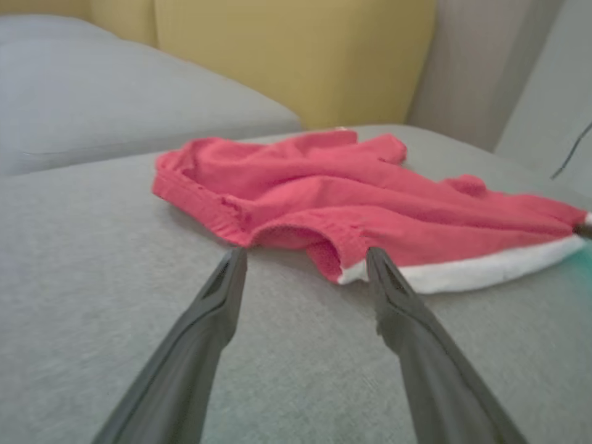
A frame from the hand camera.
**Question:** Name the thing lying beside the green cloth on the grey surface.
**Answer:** The cloth on the grey surface is red with a white part, not green.

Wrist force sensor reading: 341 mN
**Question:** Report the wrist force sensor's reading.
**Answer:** 341 mN

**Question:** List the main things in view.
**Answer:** Red and white cloth, grey padded surface, yellow backrest, gripper fingers

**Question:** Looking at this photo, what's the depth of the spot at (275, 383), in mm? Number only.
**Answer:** 142

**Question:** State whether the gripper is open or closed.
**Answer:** The gripper is open.

